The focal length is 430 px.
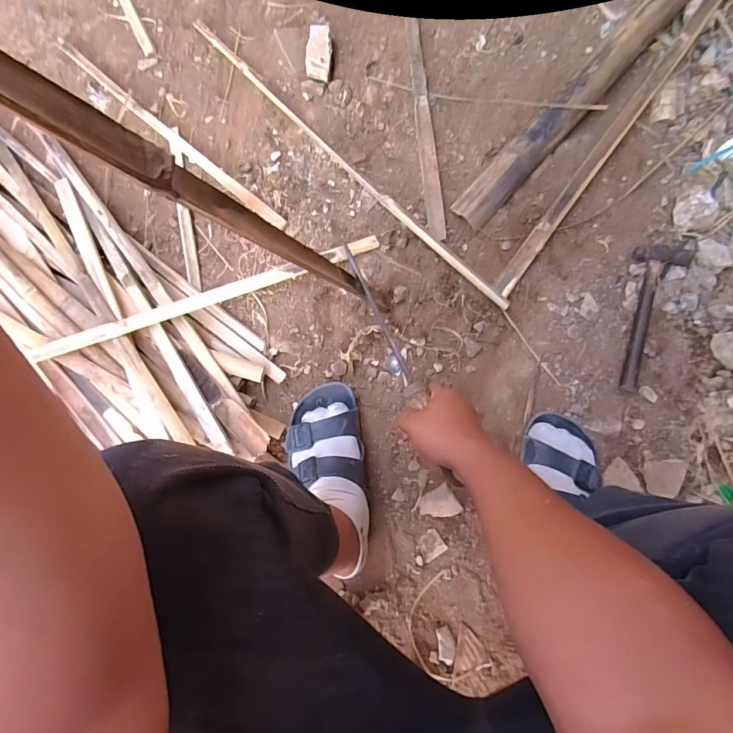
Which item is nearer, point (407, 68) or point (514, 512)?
point (514, 512)

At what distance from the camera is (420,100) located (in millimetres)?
751

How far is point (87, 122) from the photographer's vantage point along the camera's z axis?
0.210m

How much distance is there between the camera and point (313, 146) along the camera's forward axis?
2.459 feet

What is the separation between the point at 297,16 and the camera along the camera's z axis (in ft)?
2.584

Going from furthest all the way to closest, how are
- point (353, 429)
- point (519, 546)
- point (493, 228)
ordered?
point (493, 228) > point (353, 429) > point (519, 546)

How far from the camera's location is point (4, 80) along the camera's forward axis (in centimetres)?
17.4

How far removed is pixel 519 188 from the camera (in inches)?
28.04

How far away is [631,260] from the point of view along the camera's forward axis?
68.4 centimetres

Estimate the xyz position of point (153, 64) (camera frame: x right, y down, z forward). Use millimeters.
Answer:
(-387, -548, 788)

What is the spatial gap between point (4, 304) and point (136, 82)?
452mm

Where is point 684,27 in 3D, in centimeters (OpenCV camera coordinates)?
(50.6, -53.9, 69.0)

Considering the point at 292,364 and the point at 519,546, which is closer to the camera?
the point at 519,546

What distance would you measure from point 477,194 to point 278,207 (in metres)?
0.326

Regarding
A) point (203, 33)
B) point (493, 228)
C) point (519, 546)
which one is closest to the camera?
point (519, 546)

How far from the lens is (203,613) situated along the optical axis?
235 mm

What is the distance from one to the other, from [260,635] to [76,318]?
1.996 feet

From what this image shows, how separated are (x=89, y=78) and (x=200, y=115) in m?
0.229

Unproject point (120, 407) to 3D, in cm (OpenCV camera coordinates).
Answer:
(-35.9, 6.0, 63.3)

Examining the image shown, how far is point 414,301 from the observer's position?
691 mm

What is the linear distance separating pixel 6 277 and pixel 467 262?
2.364 feet

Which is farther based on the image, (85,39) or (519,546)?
(85,39)

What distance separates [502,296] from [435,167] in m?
0.247
